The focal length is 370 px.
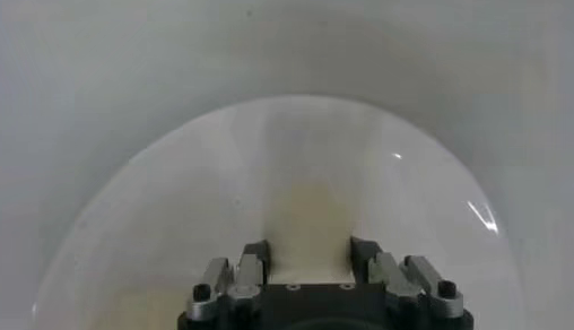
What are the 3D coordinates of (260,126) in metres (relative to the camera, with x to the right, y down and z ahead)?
(-0.016, -0.024, 0.226)

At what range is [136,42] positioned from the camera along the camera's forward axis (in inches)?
9.25

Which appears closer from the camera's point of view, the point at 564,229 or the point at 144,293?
the point at 144,293

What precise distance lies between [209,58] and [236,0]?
0.044 m

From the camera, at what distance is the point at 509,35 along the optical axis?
292 mm

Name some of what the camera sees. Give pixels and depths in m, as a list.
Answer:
- baozi [309,215]: 0.245 m
- plate [99,276]: 0.211 m

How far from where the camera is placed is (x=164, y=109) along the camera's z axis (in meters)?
0.237

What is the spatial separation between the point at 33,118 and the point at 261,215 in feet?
0.487

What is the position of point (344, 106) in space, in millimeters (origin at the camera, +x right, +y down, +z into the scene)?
(36, -36, 233)

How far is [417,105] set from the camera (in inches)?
10.80

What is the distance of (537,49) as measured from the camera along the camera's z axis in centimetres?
29.8

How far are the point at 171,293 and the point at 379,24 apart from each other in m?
0.231

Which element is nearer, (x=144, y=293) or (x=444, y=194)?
(x=144, y=293)

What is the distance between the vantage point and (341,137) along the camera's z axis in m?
0.240

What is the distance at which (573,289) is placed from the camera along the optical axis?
0.300 meters

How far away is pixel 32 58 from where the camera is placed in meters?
0.223

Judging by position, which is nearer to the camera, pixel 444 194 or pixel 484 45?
pixel 444 194

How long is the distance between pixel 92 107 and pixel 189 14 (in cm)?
8.5
